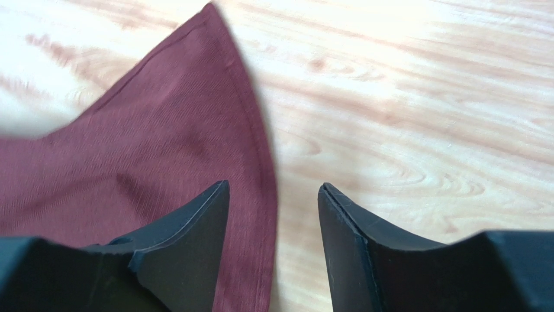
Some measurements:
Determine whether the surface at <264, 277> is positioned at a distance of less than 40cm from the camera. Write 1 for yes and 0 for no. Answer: 1
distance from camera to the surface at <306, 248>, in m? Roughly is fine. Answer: 0.17m.
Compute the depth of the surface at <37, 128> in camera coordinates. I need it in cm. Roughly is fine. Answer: 21cm.
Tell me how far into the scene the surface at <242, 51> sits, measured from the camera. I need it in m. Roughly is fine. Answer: 0.18m.
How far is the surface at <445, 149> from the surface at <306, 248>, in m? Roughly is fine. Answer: 0.10m.
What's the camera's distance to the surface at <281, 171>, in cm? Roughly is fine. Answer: 17cm.
